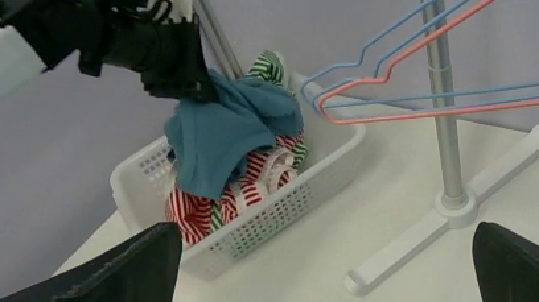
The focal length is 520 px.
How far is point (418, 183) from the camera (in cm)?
77.1
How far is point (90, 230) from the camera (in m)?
0.93
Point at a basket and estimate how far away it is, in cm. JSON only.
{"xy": [139, 181], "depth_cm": 82.7}
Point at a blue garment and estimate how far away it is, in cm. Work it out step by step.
Position in the image: (213, 137)
Edges: (176, 166), (275, 85)
Size in pixels = sqrt((275 - 176)^2 + (166 - 85)^2) = 128 px
Physical size ≈ 18.7 cm
Distance = focal length * physical size / size in pixels = 520 * 18.7 / 128 = 76.0 cm
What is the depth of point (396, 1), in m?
0.74
